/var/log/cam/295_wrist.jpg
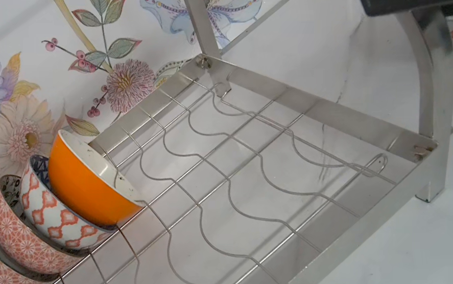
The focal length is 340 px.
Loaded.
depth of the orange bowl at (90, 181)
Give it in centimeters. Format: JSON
{"result_cm": 28.5}
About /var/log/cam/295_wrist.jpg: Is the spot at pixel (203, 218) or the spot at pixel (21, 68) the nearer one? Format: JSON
{"result": "spot at pixel (203, 218)"}
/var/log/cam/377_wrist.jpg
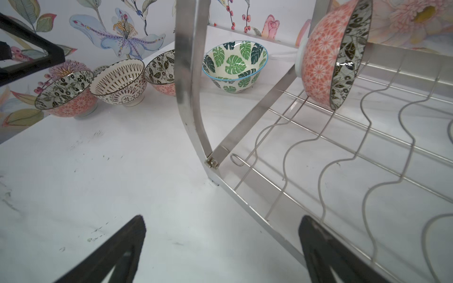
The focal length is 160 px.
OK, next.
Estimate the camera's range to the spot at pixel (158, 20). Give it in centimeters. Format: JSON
{"result_cm": 50.5}
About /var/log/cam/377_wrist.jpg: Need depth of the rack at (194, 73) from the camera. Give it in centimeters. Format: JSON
{"result_cm": 10.4}
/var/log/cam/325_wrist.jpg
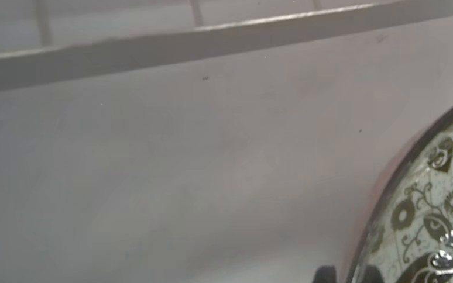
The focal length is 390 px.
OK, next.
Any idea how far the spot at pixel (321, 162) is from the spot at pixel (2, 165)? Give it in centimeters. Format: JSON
{"result_cm": 10.7}
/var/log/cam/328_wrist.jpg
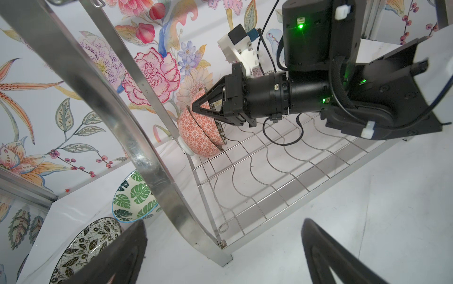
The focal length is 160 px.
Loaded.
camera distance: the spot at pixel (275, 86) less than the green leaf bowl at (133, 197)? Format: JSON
{"result": true}
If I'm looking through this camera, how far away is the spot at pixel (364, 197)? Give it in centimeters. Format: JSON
{"result_cm": 24.8}
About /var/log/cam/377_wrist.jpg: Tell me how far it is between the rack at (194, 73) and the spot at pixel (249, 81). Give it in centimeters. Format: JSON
{"result_cm": 18.9}
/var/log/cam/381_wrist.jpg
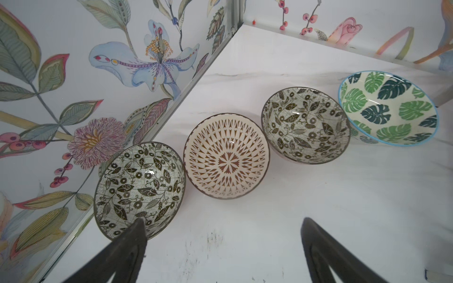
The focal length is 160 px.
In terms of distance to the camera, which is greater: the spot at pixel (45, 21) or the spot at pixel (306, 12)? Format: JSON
{"result": "spot at pixel (306, 12)"}
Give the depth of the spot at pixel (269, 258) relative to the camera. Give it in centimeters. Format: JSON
{"result_cm": 20.4}
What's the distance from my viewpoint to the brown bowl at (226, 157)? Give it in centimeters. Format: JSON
{"result_cm": 25.3}
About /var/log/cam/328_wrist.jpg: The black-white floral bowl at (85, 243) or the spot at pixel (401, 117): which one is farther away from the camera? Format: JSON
{"result": "black-white floral bowl at (85, 243)"}
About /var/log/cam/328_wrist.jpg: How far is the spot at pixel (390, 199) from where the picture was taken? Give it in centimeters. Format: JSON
{"result_cm": 23.8}
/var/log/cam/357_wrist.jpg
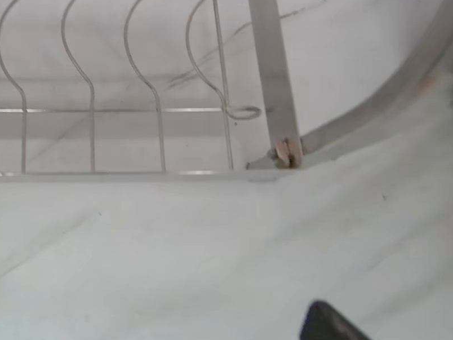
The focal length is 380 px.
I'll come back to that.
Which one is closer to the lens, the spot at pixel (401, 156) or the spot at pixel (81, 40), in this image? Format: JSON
{"result": "spot at pixel (81, 40)"}
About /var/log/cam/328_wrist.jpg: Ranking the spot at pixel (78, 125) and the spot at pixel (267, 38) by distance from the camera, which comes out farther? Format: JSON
{"result": "spot at pixel (267, 38)"}
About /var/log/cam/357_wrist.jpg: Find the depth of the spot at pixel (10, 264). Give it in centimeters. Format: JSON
{"result_cm": 20.9}
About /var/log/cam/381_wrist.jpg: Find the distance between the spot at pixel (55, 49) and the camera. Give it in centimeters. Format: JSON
{"result_cm": 19.3}
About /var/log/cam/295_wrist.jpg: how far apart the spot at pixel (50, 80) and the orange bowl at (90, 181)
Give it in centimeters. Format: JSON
{"result_cm": 25.6}
